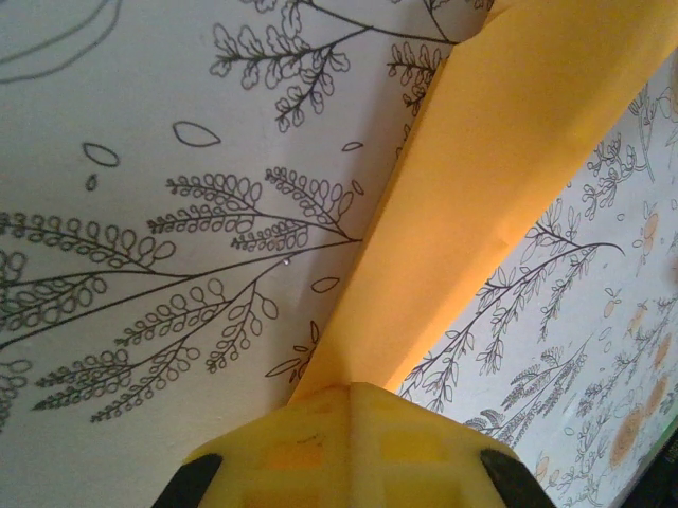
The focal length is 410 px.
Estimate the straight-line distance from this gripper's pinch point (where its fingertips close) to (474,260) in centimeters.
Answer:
4.6

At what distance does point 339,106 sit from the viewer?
75mm

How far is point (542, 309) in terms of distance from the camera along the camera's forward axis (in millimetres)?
141

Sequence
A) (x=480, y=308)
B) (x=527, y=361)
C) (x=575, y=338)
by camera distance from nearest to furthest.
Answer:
(x=480, y=308) < (x=527, y=361) < (x=575, y=338)

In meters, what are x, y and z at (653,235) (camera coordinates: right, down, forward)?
(0.142, -0.009, 0.187)

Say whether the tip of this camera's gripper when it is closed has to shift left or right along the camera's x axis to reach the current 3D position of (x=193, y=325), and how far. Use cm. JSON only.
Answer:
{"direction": "left", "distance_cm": 2.7}

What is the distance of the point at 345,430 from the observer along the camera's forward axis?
7.0cm

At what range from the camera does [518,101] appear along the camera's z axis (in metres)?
0.095

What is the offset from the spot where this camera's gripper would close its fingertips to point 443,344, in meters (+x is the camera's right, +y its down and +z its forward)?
(0.026, -0.010, 0.018)

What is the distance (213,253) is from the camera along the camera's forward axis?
68 millimetres

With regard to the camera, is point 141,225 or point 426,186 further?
point 426,186

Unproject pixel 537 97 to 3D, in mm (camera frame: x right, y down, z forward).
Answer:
(47, -38, 98)

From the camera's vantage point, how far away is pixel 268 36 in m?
0.064

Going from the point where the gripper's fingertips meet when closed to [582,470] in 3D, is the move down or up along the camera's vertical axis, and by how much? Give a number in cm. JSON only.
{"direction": "down", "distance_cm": 7.7}

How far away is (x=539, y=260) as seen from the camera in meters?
0.132

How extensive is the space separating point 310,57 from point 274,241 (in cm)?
3.2

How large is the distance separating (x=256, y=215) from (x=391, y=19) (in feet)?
0.147

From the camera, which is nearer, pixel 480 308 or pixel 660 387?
pixel 480 308

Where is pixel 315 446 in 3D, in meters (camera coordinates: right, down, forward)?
(-0.005, 0.033, 0.070)

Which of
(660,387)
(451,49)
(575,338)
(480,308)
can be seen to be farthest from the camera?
(660,387)

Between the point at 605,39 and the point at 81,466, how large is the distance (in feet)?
0.482

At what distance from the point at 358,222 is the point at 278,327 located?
0.086 ft

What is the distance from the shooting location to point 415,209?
88 mm

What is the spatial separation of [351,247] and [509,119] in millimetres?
48

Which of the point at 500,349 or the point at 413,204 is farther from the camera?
the point at 500,349

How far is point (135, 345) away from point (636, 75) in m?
0.143

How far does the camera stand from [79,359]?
60 millimetres
